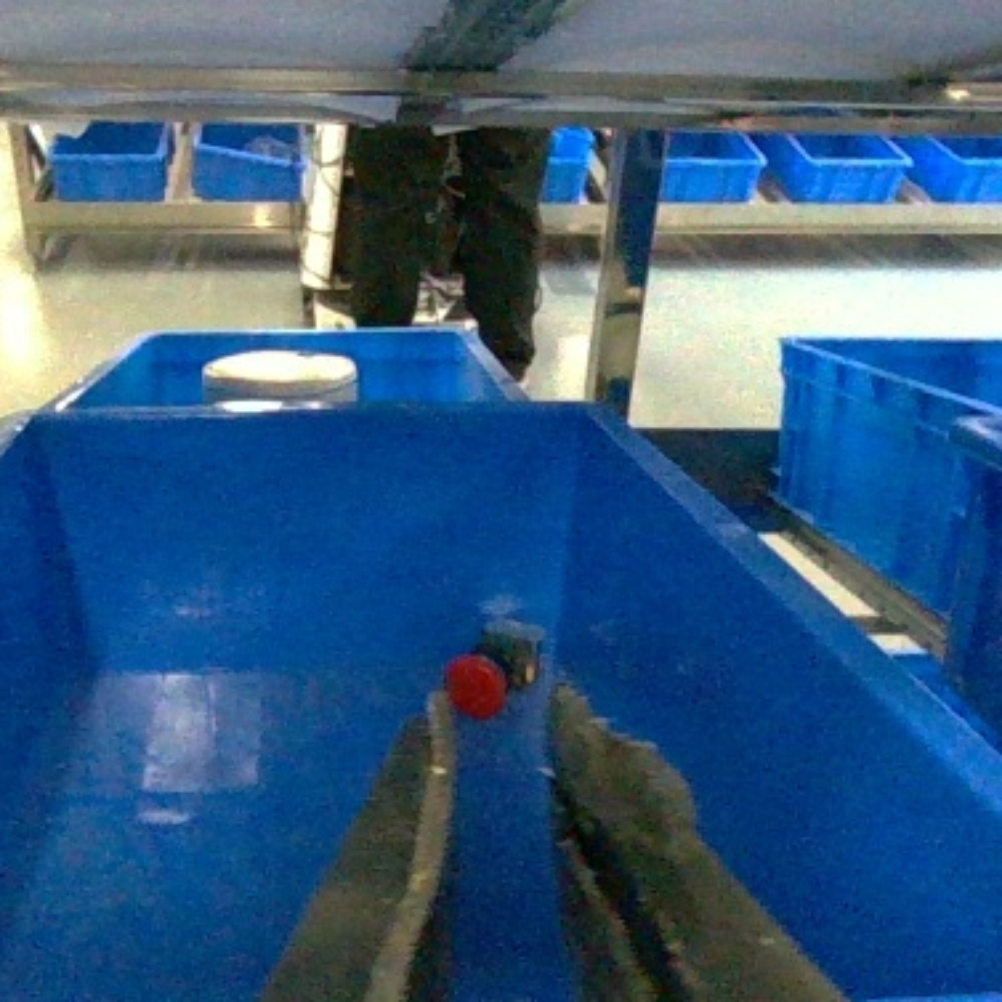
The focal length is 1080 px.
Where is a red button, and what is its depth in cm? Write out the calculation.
Pixel: (479, 684)
Edges: (451, 661), (500, 710)
Apparent size = √((500 - 451)² + (710 - 661)²) = 69 px
Physical size ≈ 4.0 cm
Depth = focal length × physical size / apparent size = 1080 × 4.0 / 69 = 62.6 cm
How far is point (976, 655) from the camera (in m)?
0.66
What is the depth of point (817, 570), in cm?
108.4
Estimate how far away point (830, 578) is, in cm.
100.7
